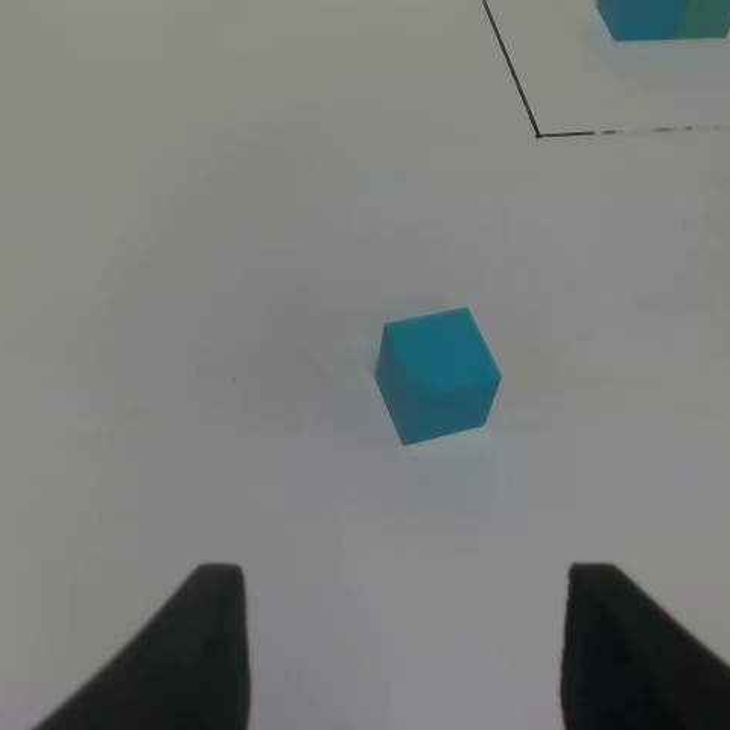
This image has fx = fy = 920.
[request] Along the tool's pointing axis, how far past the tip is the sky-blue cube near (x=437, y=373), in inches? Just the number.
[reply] 9.7
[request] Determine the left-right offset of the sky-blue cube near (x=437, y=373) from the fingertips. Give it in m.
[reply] right 0.018
